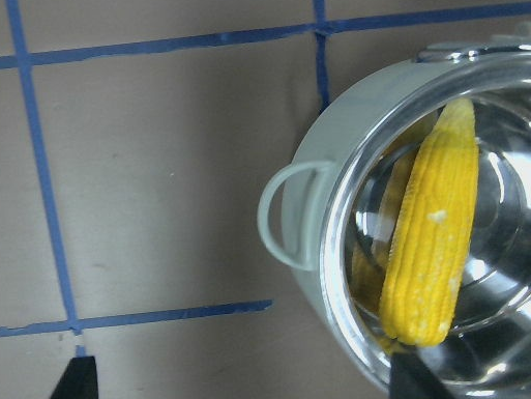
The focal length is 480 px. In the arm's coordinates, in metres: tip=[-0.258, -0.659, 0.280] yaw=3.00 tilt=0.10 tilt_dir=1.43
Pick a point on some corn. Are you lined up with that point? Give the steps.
Corn: pixel (435, 220)
Going straight down, the gripper lands at: (216, 193)
Gap right in the picture ≈ 0.144 m
Gap up in the picture ≈ 0.003 m
Picture right, in the arm's axes = (cos(yaw), sin(yaw)) = (cos(3.00), sin(3.00)) = (-0.990, 0.141)
Picture up, in the arm's axes = (-sin(yaw), cos(yaw)) = (-0.141, -0.990)
Move = gap right × picture right + gap up × picture up = 0.144 × (-0.990, 0.141) + 0.003 × (-0.141, -0.990) = (-0.143, 0.017) m
Target = tip + move = (-0.258, -0.659) + (-0.143, 0.017) = (-0.401, -0.642) m
Length of the move = √((-0.143)² + 0.017²) = 0.144 m
Lined up (within 0.02 m)? 0.144 ≥ 0.02, so no
